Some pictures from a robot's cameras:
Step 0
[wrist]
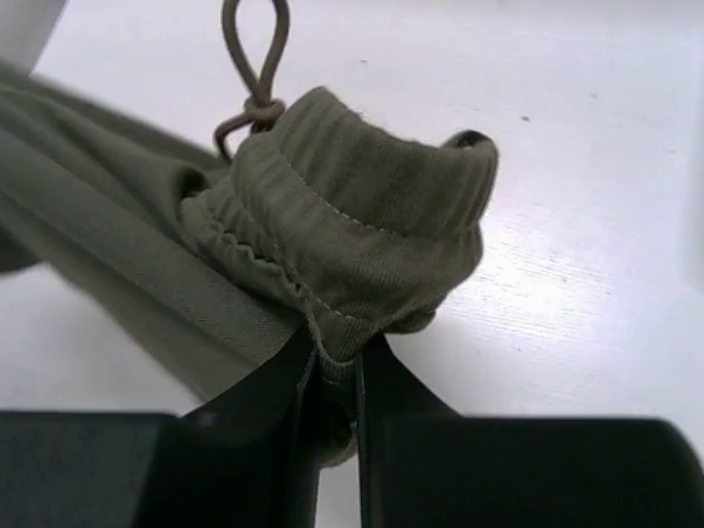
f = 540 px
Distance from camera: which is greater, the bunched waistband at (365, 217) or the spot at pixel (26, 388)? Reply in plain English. The spot at pixel (26, 388) is further away.
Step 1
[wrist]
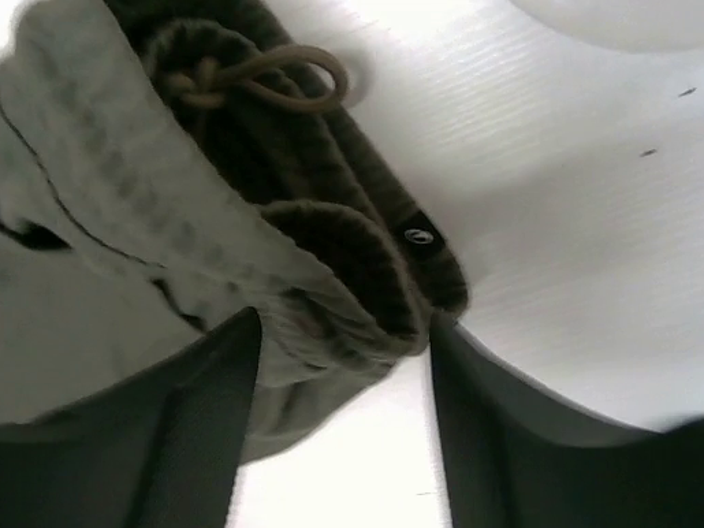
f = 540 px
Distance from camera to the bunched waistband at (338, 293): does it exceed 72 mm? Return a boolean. True
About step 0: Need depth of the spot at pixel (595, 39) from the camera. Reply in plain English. Maybe 550 mm.
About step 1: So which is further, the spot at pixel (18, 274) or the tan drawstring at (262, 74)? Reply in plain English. It would be the spot at pixel (18, 274).
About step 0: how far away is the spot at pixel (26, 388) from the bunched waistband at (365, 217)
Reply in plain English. Roughly 642 mm in a straight line.
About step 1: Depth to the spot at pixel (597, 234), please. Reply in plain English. About 198 mm.
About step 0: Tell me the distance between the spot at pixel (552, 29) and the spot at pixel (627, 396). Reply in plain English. approx 384 mm
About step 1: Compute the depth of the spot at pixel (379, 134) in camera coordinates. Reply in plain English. I'd estimate 203 mm.
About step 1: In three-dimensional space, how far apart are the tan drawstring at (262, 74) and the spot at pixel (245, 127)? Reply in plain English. Just about 19 mm.
